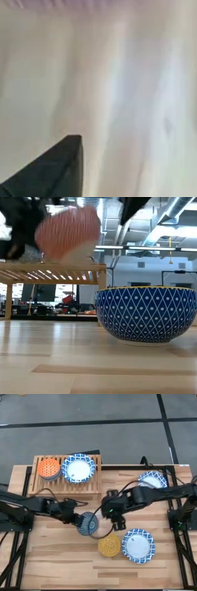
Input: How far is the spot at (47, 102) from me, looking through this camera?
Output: about 32.3 centimeters
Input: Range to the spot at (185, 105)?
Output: about 34.2 centimeters
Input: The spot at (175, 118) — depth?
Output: about 34.0 centimeters
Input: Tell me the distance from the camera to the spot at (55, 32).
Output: about 32.5 centimeters
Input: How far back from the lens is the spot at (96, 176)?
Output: about 32.8 centimeters
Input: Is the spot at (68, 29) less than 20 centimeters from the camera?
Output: no
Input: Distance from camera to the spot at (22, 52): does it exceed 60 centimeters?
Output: no
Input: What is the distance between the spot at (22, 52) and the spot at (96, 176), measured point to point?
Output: about 11.5 centimeters
